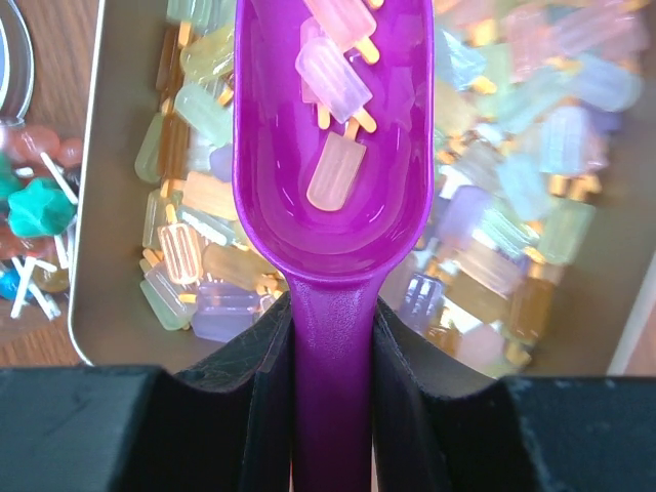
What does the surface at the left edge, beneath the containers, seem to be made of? Wood, or something wood-patterned
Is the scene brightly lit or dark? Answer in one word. Bright
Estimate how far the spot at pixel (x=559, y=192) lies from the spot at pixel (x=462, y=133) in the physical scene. It's about 1.8 inches.
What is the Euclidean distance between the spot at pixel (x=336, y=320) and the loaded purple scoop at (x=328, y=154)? It's about 2.2 inches.
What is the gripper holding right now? A purple scoop
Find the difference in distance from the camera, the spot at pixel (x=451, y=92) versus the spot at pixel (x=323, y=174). by 1.1 inches
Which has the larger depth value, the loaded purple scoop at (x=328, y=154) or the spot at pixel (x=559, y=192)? It's the spot at pixel (x=559, y=192).
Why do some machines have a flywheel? A flywheel stores rotational energy and helps keep the machine's speed steady.
